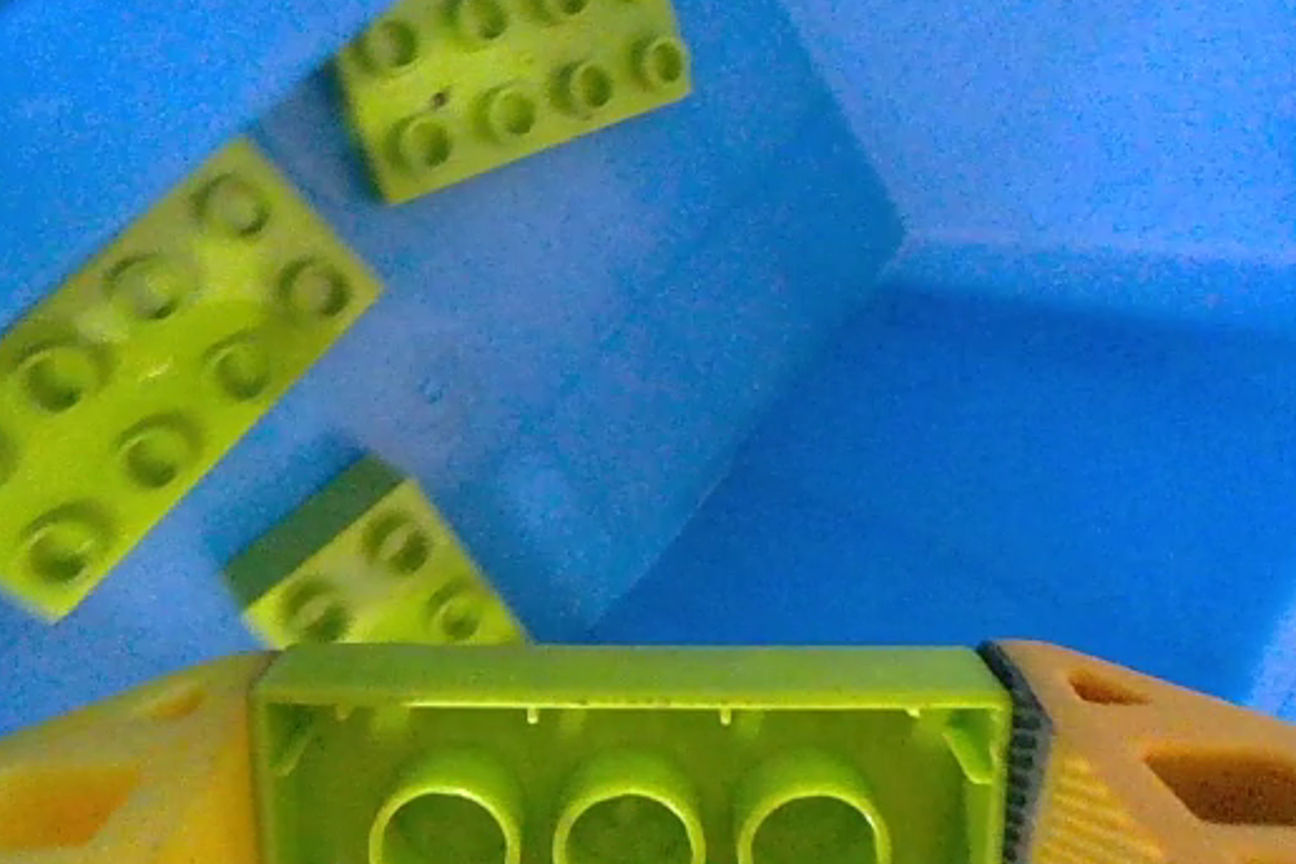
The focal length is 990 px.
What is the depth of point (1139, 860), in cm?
6.7
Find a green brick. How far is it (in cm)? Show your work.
Location: (516, 792)
Endpoints: (259, 791), (1003, 791)
Apparent size = 1003 − 259 = 744 px
Real size ≈ 6.0 cm
Distance from the camera = focal length × real size ÷ apparent size = 990 × 6.0 ÷ 744 = 8.0 cm
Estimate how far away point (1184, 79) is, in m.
0.17
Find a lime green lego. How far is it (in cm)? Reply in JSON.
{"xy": [54, 453], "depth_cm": 12.8}
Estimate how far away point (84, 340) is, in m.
0.13
